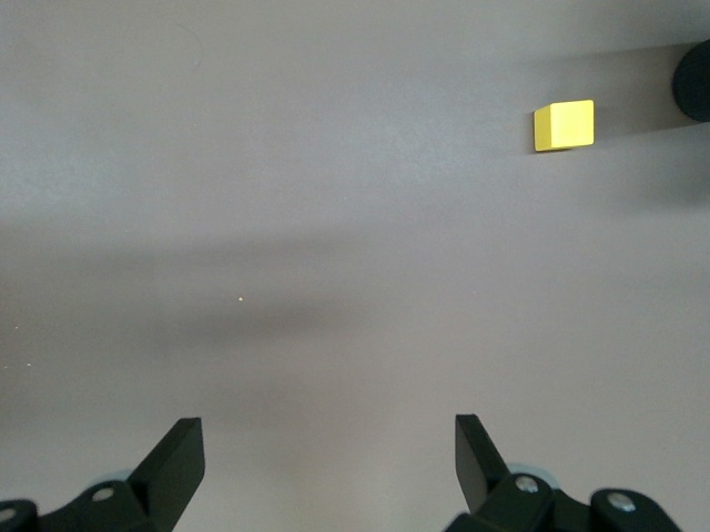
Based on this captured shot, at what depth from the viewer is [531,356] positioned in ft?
1.939

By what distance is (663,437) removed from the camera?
24.11 inches

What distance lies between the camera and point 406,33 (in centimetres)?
51.9

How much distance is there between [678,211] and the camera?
55.5 cm

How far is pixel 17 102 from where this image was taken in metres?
0.533

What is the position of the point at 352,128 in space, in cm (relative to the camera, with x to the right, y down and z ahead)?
(-0.7, -17.5, 53.8)

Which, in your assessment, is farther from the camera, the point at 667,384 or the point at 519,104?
the point at 667,384

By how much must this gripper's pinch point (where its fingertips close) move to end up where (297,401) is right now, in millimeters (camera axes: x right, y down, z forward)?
(-74, 129, 440)

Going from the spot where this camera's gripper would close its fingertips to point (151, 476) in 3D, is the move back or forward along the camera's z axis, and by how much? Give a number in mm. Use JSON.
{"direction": "back", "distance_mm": 50}

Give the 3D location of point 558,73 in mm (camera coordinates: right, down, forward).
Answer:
(248, -240, 526)

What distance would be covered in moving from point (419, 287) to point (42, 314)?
0.516 m

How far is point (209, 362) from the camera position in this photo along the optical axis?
23.40 inches

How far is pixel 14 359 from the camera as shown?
1.948 feet

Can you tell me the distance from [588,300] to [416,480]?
13.91 inches

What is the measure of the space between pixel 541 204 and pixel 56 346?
68.6cm

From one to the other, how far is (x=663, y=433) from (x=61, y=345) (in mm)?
862

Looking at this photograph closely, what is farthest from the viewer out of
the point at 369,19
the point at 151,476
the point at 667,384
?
the point at 667,384

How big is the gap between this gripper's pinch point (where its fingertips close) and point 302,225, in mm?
417

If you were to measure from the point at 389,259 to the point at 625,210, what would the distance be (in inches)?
12.33

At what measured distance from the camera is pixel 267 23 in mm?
517

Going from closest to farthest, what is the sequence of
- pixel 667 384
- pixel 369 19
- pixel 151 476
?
1. pixel 151 476
2. pixel 369 19
3. pixel 667 384

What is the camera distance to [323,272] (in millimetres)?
571

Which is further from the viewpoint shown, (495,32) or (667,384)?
(667,384)

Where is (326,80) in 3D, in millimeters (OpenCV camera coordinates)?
(-38, -232, 528)

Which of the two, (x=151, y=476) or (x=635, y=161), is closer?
(x=151, y=476)

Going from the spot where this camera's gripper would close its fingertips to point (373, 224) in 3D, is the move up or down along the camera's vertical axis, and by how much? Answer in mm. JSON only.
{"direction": "up", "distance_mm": 116}

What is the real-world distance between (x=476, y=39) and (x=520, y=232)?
24.6 cm
